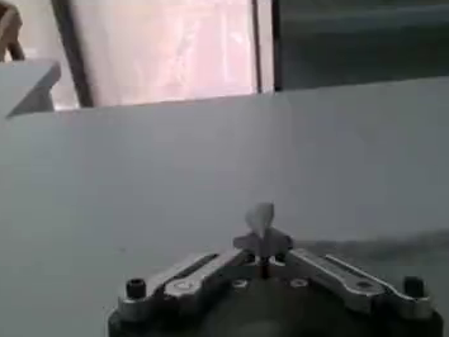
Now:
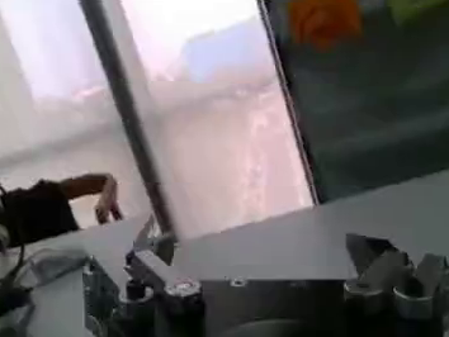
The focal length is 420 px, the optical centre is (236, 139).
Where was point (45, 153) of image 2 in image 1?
out of view
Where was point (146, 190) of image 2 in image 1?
[59, 34]
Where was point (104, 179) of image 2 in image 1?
[3, 8]
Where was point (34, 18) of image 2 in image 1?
out of view
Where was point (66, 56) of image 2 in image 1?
out of view
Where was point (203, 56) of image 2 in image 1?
out of view
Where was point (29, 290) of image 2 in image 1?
out of view
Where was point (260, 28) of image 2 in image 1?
out of view
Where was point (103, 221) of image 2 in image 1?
out of view
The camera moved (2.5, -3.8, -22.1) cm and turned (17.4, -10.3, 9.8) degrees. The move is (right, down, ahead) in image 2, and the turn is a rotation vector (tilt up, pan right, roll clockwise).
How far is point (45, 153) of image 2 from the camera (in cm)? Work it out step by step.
Match in image 1: out of view, so can't triangulate
Depth by eye ≈ 193.3 cm
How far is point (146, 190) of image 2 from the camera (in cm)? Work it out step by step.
Match in image 1: (59, 34)
Lens distortion: small
With the camera's turn undone = (59, 34) rotated by (-17.4, 10.3, -9.8) degrees = (142, 189)
Disparity in x = 142 − 146 = -4 px, too small to triangulate
Depth by eye ≈ 190.8 cm
